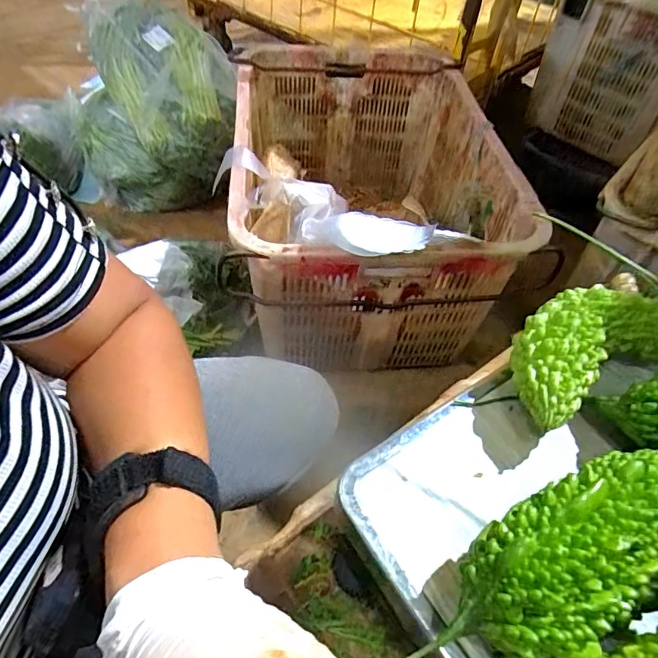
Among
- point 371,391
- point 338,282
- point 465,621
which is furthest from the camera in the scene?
point 371,391

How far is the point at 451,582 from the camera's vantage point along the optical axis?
0.280 m

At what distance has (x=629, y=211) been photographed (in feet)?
2.239

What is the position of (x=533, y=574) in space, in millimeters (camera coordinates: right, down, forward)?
(100, 120, 221)

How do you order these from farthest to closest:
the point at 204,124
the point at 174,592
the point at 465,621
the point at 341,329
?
the point at 204,124
the point at 341,329
the point at 465,621
the point at 174,592

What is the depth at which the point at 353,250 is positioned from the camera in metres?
0.547

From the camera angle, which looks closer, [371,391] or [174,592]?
[174,592]

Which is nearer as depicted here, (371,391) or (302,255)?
(302,255)

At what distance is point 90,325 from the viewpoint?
0.278 metres

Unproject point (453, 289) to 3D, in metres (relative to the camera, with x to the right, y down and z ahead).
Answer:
(0.196, -0.061, 0.711)

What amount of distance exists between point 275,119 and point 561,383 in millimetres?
974

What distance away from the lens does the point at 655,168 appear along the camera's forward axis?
635 mm

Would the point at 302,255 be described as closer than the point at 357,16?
Yes

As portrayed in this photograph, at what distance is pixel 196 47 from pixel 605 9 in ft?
3.040

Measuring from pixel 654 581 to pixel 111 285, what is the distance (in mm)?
350

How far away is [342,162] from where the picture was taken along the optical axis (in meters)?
1.207

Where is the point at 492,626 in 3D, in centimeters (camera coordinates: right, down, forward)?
(8.1, 14.8, 22.6)

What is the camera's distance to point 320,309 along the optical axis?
2.291ft

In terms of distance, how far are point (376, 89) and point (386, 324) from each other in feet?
2.064

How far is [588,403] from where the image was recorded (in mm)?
350

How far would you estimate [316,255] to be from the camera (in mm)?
607

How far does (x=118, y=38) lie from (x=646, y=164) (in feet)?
3.583

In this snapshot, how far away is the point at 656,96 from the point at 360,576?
1.286 meters
